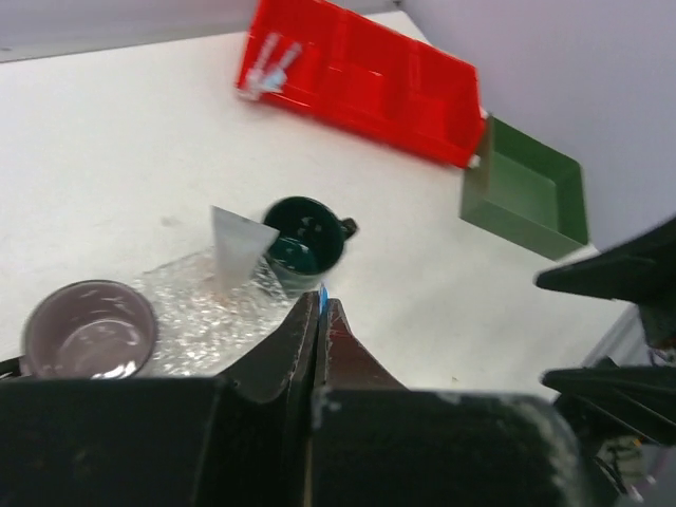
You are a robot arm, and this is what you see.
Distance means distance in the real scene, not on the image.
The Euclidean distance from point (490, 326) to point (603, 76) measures 44 centimeters.
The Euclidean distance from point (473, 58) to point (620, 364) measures 60 centimeters.
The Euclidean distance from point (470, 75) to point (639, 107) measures 26 centimeters.
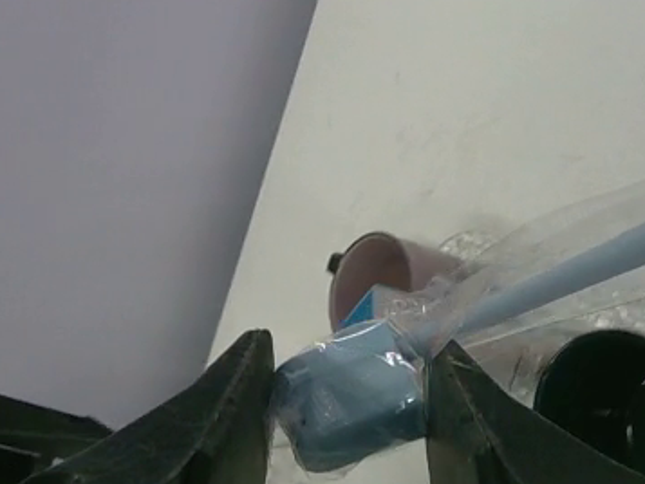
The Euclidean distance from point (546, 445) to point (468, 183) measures 50 centimeters.
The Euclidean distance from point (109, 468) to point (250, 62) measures 82 centimeters.
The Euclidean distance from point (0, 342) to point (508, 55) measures 61 centimeters.
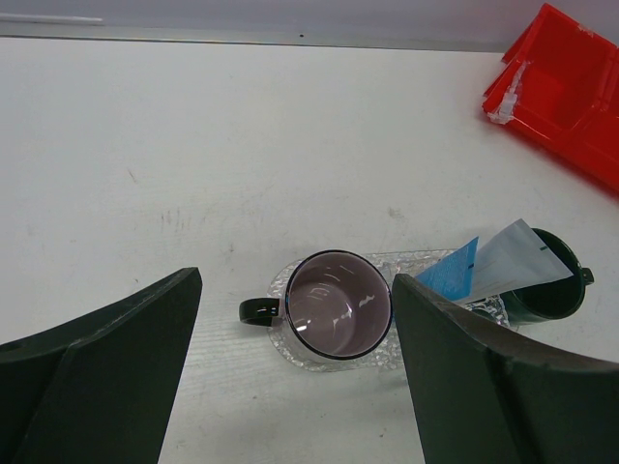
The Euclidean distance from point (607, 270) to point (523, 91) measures 28 centimeters.
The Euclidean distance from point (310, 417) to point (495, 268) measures 21 centimeters.
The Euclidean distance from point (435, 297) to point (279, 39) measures 51 centimeters.
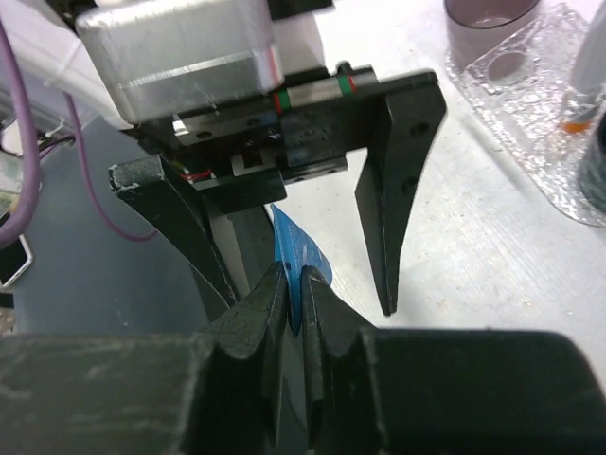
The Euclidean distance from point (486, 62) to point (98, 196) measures 62 centimeters.
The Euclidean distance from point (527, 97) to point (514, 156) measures 7 centimeters.
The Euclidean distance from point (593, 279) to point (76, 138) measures 83 centimeters.
